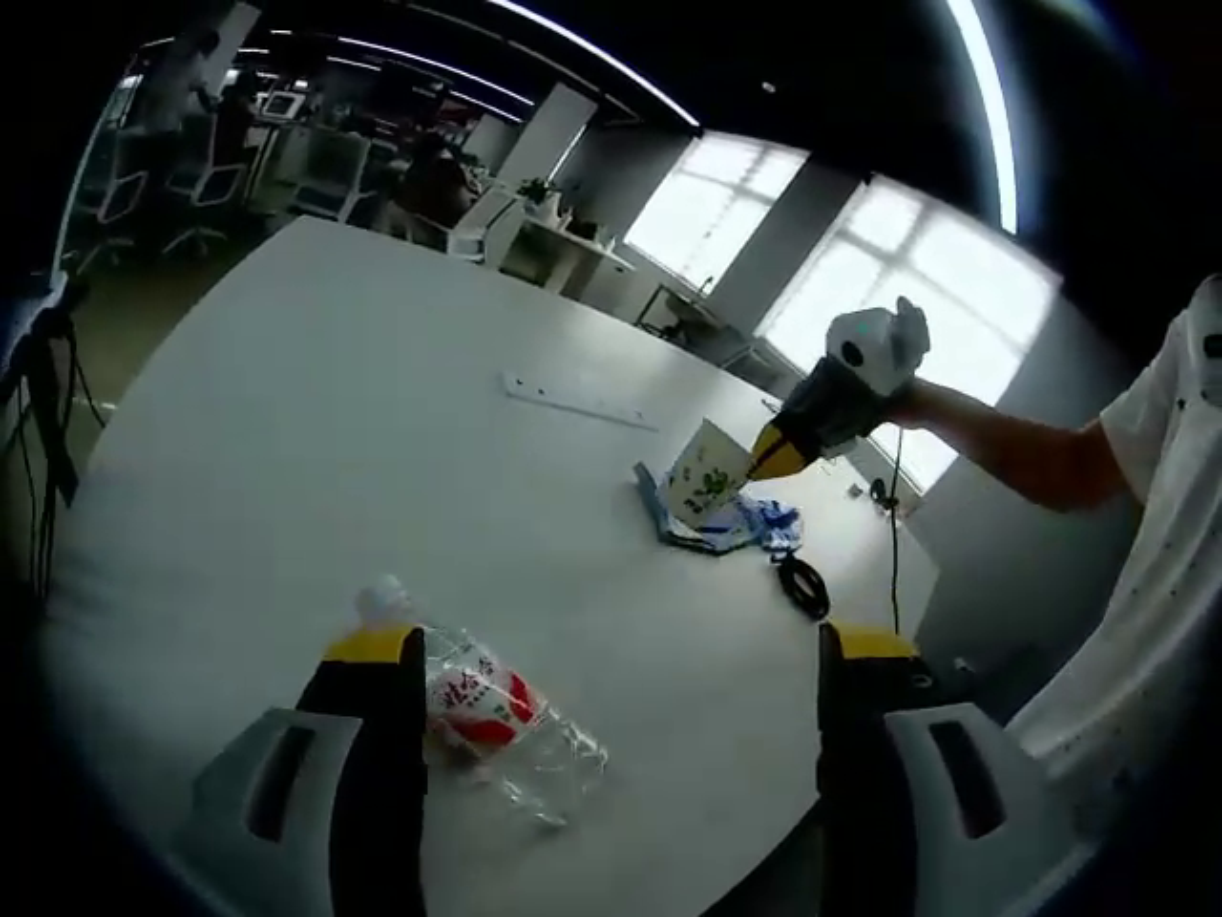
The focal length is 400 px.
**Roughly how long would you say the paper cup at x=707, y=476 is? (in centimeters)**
8.4

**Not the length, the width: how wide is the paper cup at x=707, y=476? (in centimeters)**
5.8

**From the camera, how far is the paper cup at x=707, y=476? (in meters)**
0.334

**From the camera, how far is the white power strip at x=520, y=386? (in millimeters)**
535

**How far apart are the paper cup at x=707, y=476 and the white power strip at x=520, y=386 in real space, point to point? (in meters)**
0.313

